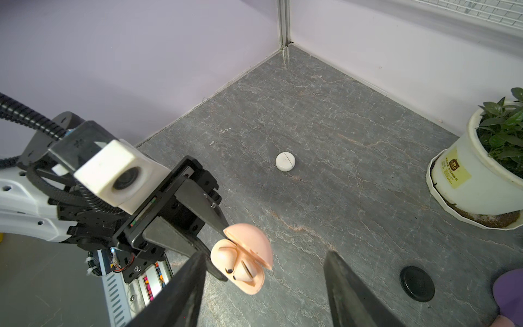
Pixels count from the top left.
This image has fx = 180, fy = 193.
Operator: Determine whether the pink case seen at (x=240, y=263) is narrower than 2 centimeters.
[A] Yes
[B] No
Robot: [B]
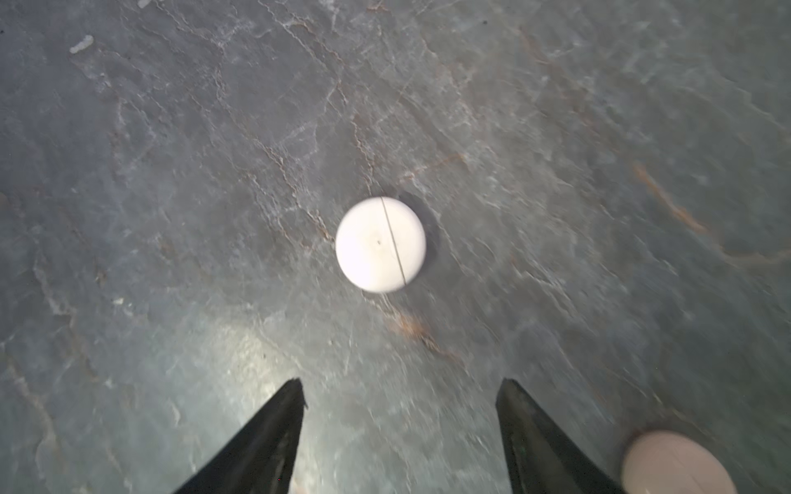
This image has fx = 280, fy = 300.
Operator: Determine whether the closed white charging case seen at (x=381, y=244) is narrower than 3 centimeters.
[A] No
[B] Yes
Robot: [A]
